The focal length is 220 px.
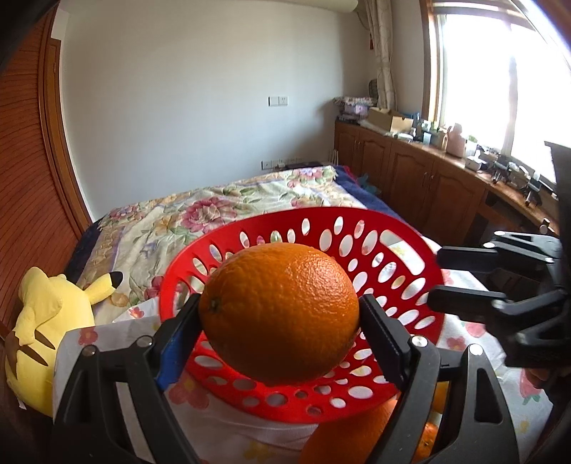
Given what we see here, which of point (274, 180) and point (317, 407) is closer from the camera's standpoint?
point (317, 407)

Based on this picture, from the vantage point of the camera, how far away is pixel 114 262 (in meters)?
0.633

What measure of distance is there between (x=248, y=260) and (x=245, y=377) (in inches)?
4.39

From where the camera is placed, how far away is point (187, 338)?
80 millimetres

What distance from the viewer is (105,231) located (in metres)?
0.790

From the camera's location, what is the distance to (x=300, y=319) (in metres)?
0.075

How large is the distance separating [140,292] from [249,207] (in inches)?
23.74

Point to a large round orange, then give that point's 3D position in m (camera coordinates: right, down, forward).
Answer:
(279, 313), at (-0.001, 0.027, 0.074)

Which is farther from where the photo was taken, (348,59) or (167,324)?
(348,59)

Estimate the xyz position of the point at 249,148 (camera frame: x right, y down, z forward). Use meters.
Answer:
(-0.298, -0.772, 1.802)

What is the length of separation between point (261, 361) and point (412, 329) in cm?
13.8

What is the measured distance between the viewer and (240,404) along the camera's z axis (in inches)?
3.70

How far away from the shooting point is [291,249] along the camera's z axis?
96 millimetres

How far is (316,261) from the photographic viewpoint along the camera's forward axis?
0.306 ft

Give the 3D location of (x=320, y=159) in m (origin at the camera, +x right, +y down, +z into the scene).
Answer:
(0.370, -0.777, 2.102)

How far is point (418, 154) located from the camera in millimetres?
1152

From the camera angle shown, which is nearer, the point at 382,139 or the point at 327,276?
the point at 327,276

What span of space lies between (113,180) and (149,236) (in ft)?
4.020
